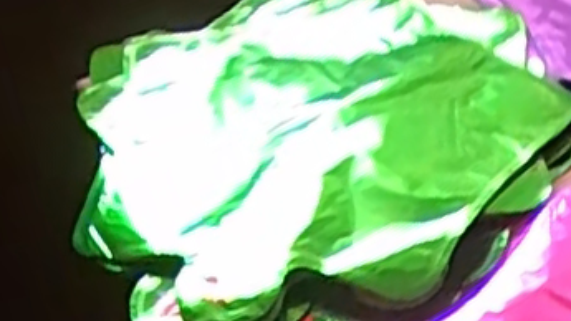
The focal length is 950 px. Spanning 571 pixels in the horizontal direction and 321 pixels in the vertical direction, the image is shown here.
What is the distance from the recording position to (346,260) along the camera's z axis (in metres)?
0.40

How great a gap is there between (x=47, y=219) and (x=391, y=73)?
28.7 cm

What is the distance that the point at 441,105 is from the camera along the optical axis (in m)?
0.49

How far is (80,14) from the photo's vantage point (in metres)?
0.47

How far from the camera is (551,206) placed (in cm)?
42.3

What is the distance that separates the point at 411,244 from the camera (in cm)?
40.6

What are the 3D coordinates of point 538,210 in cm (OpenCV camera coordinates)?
(11.3, 2.2, 42.0)

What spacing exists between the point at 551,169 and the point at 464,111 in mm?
57

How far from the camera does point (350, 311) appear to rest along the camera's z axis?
391mm

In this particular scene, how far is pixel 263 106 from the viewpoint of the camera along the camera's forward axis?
1.745ft

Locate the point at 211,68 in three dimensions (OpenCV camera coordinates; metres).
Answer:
(-0.042, -0.051, 0.534)

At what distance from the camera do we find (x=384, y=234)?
40.1cm

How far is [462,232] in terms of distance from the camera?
1.363 ft

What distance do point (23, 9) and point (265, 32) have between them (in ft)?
0.59

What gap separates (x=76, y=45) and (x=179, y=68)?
0.188 ft

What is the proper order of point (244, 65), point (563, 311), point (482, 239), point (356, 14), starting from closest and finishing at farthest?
point (563, 311)
point (482, 239)
point (244, 65)
point (356, 14)

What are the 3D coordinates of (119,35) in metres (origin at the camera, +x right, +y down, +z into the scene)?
(-0.093, -0.070, 0.538)

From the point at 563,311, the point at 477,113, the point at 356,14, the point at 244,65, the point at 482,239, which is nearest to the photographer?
the point at 563,311

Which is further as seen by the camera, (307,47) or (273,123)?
(307,47)

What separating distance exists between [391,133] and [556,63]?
4.11 inches

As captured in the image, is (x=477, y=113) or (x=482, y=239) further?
(x=477, y=113)

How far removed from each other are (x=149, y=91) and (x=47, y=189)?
0.15 meters

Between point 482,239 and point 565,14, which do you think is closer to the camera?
point 482,239
